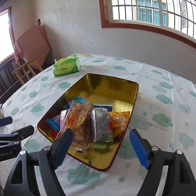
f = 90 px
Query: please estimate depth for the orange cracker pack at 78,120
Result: Estimated at 16 cm.
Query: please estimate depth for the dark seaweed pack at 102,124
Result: Estimated at 16 cm.
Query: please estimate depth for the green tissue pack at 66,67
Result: Estimated at 41 cm.
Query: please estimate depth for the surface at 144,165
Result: Estimated at 6 cm.
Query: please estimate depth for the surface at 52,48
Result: Estimated at 180 cm.
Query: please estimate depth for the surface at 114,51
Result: Estimated at 115 cm.
